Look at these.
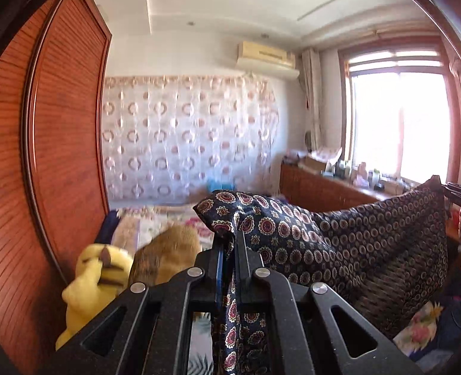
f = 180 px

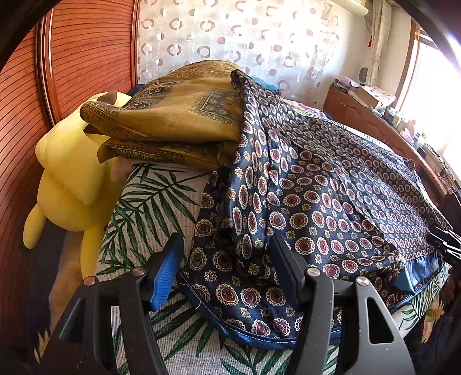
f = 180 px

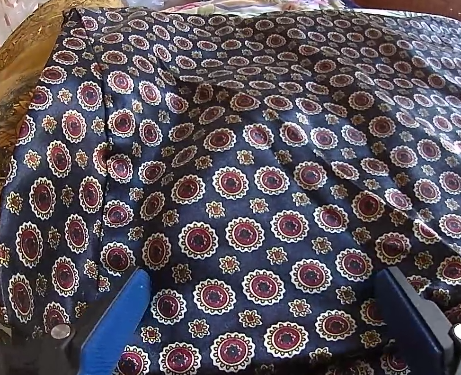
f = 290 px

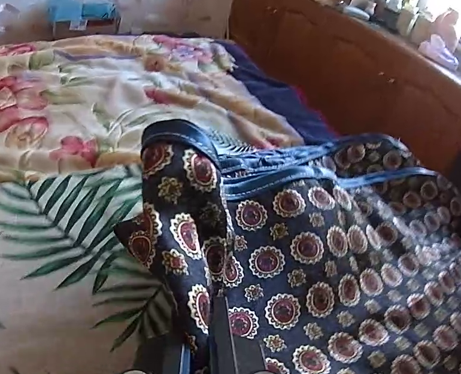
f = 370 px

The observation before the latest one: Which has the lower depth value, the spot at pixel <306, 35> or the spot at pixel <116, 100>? The spot at pixel <116, 100>
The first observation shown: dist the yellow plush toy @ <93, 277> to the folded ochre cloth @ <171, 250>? Roughly 0.26 metres
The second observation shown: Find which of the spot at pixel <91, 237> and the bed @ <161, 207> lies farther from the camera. The spot at pixel <91, 237>
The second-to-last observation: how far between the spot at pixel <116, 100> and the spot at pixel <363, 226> Roughly 0.14 metres
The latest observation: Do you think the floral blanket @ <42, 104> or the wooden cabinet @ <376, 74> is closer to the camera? The floral blanket
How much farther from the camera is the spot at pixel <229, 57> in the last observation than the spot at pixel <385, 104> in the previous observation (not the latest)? 1.09 metres
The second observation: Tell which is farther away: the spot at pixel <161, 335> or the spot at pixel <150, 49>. The spot at pixel <150, 49>
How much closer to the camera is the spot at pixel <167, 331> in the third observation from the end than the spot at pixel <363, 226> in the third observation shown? 0.04 metres
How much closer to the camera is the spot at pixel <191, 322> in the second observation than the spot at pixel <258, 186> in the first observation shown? 2.43 metres
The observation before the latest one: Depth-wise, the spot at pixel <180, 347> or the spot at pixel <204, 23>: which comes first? The spot at pixel <180, 347>
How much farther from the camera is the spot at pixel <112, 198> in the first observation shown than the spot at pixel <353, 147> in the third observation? 1.83 metres
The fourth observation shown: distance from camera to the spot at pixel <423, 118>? Roughly 1.26 metres
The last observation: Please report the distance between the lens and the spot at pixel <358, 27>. Roughly 1.41 metres
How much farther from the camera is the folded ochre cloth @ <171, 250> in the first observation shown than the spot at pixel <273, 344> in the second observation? 0.39 metres
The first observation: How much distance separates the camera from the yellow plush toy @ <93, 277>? Roughly 0.37 metres
